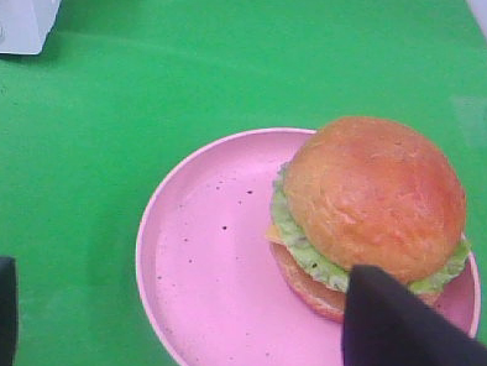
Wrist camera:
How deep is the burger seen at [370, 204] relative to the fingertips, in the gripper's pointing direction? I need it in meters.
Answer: 0.189 m
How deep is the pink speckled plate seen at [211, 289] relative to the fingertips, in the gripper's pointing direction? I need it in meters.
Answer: 0.237 m
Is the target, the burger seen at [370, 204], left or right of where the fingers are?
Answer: right
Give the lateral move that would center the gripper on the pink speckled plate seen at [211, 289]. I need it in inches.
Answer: 0.8 in right
